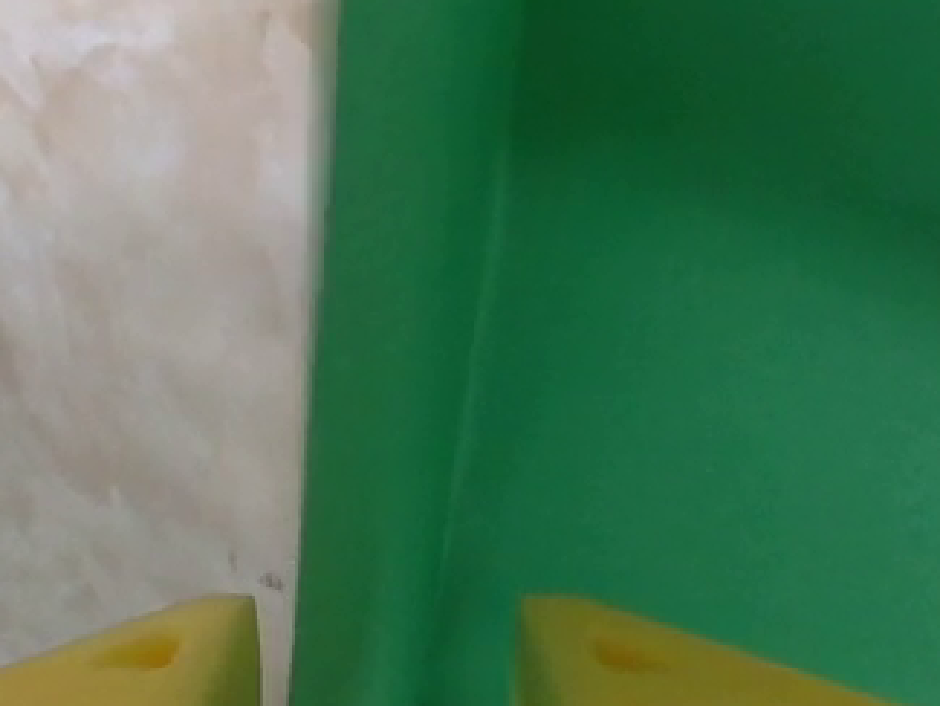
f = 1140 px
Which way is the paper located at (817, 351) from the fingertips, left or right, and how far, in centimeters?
right by 4.7 centimeters
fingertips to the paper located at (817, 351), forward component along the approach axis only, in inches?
1.4 inches
